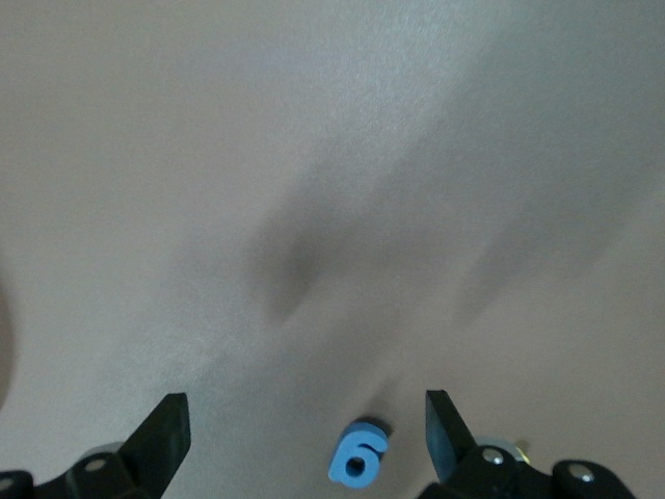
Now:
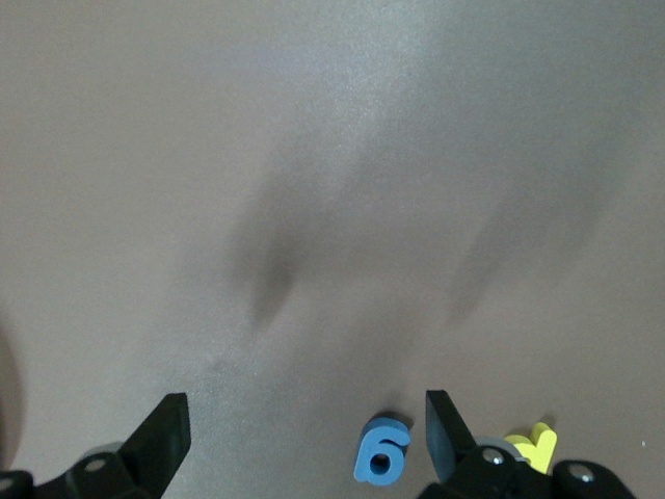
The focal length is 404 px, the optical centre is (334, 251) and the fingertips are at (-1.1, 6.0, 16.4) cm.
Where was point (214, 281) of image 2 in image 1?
[218, 269]
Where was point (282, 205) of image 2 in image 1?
[294, 204]
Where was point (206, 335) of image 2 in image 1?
[203, 320]
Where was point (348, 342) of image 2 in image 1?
[346, 342]
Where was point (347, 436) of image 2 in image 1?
[326, 436]
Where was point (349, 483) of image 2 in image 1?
[323, 482]
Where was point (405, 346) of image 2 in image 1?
[402, 349]
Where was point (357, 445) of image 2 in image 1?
[336, 446]
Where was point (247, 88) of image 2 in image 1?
[277, 86]
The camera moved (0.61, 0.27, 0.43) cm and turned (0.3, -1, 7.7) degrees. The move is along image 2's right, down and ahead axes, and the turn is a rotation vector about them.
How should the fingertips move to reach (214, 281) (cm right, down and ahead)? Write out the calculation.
Match in image 1: (218, 269)
Lens distortion: small
Corrected for the turn = (218, 269) rotated by (-0.3, 1, -7.7) degrees = (229, 286)
Disparity in x = 229 − 214 = 15 px
Pixels from centre = 229 − 334 = -105 px
Depth = (focal length × move right − pixels from centre × move ahead) / disparity = (404 × 0.61 − (-105) × 0.43) / 15 = (246.44 − (-45.15)) / 15 = 291.59 / 15 = 19.4 cm
Right of the camera = (x − centre x) × depth / focal length = (214 − 334) × 19.4 / 404 = -5.8 cm
Down from the camera = (y − centre y) × depth / focal length = (281 − 251) × 19.4 / 404 = 1.4 cm
From the fingertips = (right, down, depth) − fingertips = (-5.8, 1.4, 19.4) − (-1.1, 6.0, 16.4) = (-4.7, -4.6, 3.0) cm
Is that point where the fingertips would close? no
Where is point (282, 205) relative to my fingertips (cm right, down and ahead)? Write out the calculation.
Match in image 1: (294, 204)
Lens distortion: small, but the parallax is too slight for a reliable depth
Estimated depth ≈ 18.7 cm
Right of the camera = (x − centre x) × depth / focal length = (282 − 334) × 18.7 / 404 = -2.4 cm
Down from the camera = (y − centre y) × depth / focal length = (205 − 251) × 18.7 / 404 = -2.1 cm
From the fingertips = (right, down, depth) − fingertips = (-2.4, -2.1, 18.7) − (-1.1, 6.0, 16.4) = (-1.3, -8.1, 2.3) cm
Is that point where the fingertips would close? no
